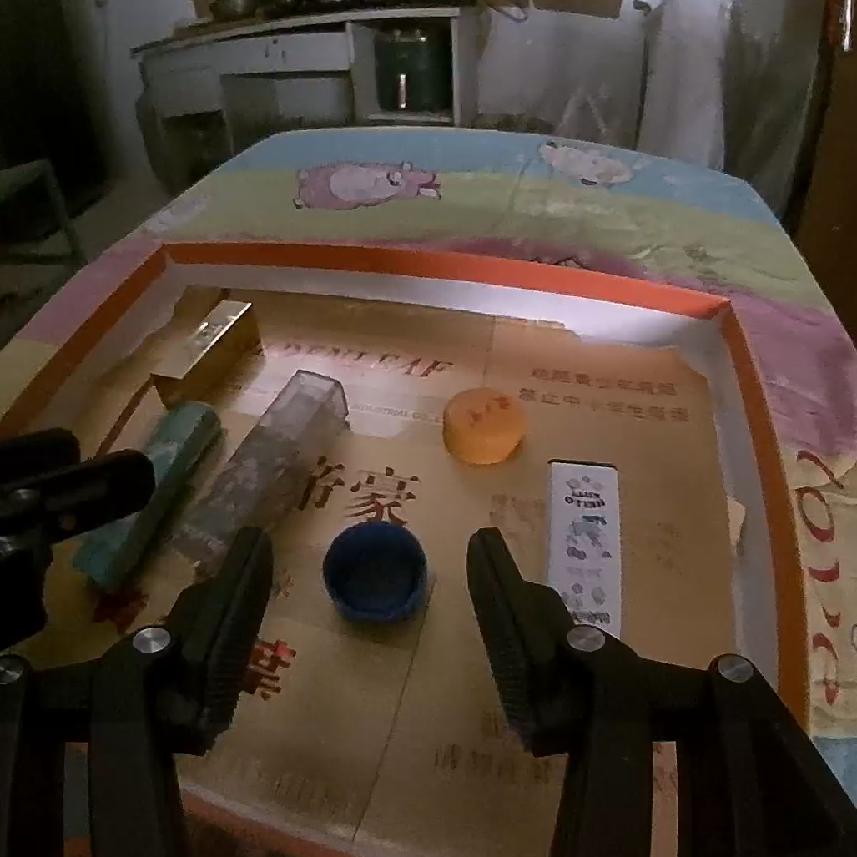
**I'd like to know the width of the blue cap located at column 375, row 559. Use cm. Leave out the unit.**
3.0

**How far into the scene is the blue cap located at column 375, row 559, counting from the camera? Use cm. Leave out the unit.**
14.8

